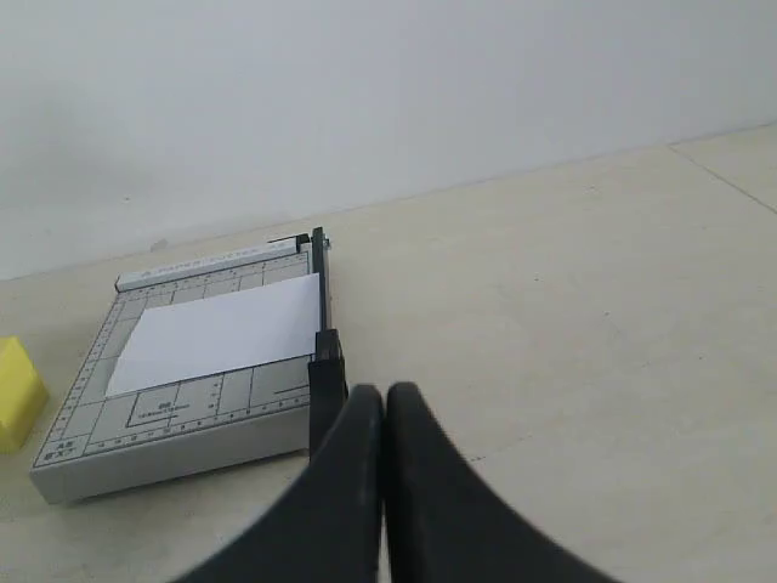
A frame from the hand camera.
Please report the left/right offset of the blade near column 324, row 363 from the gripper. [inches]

left 1.3in

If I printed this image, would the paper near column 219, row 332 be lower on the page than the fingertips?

no

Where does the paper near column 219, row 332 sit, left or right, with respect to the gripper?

left

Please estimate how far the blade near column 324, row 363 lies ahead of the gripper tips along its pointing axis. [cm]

20.5cm

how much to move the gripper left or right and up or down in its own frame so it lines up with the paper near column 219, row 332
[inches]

left 4.8in / down 5.2in

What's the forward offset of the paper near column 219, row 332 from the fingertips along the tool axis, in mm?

305mm

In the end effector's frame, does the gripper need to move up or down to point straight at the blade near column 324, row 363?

down

